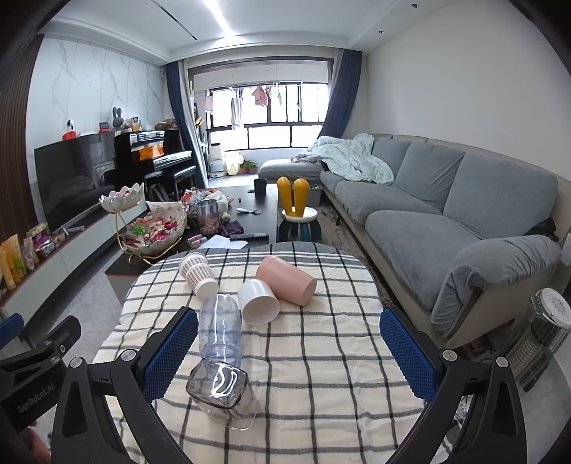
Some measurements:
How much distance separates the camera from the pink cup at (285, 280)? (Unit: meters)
I'd say 0.408 meters.

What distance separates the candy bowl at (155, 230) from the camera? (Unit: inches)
The depth is 29.2 inches.

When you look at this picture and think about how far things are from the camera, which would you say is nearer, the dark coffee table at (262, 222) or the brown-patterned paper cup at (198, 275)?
The brown-patterned paper cup, by the look of it.

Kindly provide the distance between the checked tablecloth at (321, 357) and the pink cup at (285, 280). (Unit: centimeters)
Just about 15.7 centimeters.

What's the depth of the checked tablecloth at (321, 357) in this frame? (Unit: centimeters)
Around 31.5 centimeters.

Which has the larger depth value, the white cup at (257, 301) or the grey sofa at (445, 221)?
The grey sofa is further.

